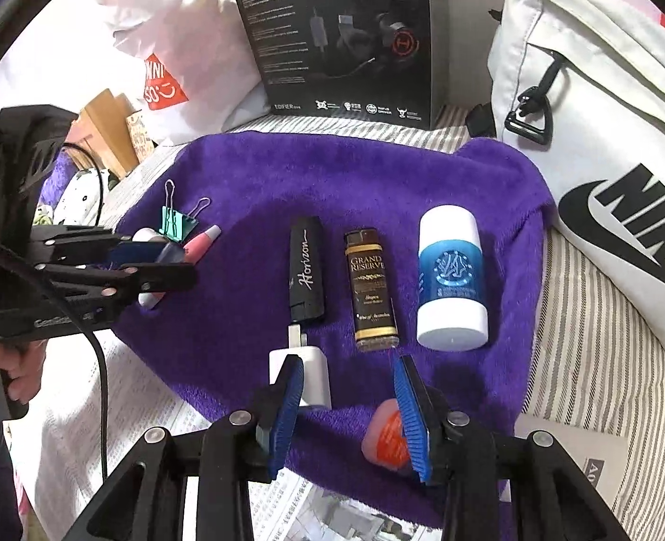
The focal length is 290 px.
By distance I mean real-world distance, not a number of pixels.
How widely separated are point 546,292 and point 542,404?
0.074 metres

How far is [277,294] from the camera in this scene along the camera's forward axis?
184 mm

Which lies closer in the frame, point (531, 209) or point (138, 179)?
point (531, 209)

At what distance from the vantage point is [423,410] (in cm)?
7.8

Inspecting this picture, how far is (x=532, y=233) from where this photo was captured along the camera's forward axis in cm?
13.9

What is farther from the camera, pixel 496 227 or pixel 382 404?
pixel 496 227

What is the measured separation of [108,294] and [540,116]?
0.869 ft

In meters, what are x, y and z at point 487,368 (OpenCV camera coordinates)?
(0.078, 0.048, 0.125)

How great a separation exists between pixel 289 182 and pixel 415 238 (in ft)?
0.404

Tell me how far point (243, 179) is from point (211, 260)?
0.095 metres

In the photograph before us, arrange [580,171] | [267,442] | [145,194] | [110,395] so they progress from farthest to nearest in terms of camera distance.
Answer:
1. [145,194]
2. [110,395]
3. [580,171]
4. [267,442]

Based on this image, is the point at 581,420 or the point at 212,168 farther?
the point at 212,168

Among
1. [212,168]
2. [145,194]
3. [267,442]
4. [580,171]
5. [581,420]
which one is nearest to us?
[267,442]

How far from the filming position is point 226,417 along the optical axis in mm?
74

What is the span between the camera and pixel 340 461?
4.30 inches

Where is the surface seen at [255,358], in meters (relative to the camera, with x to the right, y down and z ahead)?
(-0.046, 0.051, 0.162)

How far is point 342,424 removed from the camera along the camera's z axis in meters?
0.133

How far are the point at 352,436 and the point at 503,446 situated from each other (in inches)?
3.29

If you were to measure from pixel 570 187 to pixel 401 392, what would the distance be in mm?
166

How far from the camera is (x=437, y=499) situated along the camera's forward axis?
8.2 cm

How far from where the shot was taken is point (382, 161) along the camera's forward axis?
0.679 ft

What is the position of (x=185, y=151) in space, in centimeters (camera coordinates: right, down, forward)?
(-16.3, -13.3, 27.4)

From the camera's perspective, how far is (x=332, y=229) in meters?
0.205
